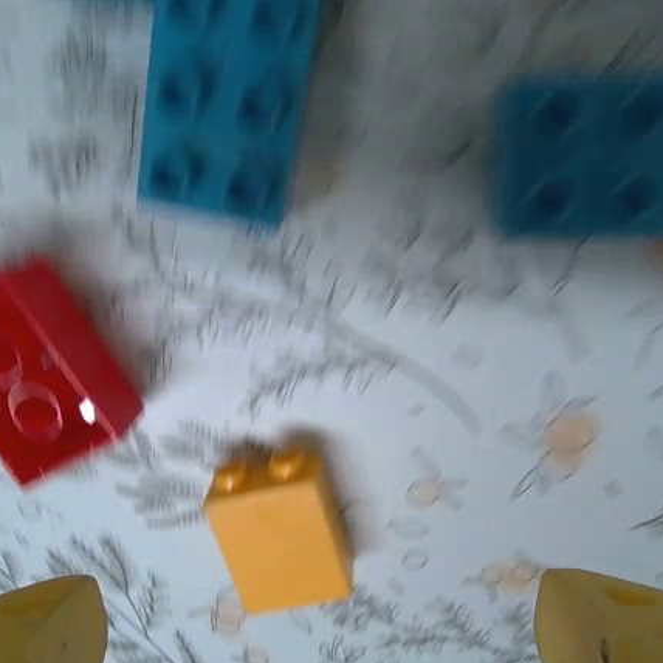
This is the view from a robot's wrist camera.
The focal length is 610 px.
Input: Horizontally in the camera view, the space between the single orange-yellow brick @ (278, 529) and the red brick @ (22, 371) lies on which side of the single orange-yellow brick @ (278, 529), left or right?
Output: left
Input: In the camera's view, should the gripper head right or left to get from the red brick @ (22, 371) to the single orange-yellow brick @ (278, 529)?
Output: right
Input: With scissors working up from the picture's bottom, which of the single orange-yellow brick @ (278, 529) or the red brick @ (22, 371) do they reach first?
Output: the single orange-yellow brick
